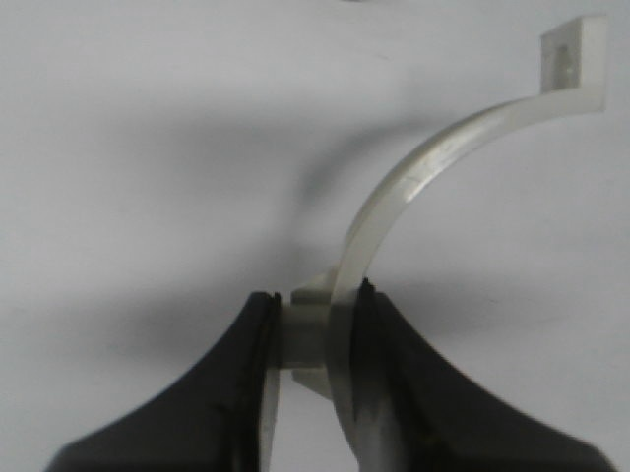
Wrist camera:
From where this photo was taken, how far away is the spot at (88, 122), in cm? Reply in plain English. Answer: The camera sees the spot at (88, 122) at a depth of 17.2 cm.
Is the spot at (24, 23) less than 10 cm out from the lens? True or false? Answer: false
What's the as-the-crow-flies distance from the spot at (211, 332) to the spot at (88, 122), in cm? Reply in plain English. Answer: As the crow flies, the spot at (211, 332) to the spot at (88, 122) is 8.9 cm.
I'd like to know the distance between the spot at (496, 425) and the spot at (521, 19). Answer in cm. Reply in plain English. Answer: Measured in 3D, the distance from the spot at (496, 425) to the spot at (521, 19) is 18.1 cm.
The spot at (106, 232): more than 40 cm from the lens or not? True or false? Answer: false
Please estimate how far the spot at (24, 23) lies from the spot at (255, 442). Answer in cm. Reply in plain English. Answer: The Euclidean distance from the spot at (24, 23) to the spot at (255, 442) measures 16.2 cm.
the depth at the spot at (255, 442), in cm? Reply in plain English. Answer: The distance between the lens and the spot at (255, 442) is 7.9 cm.
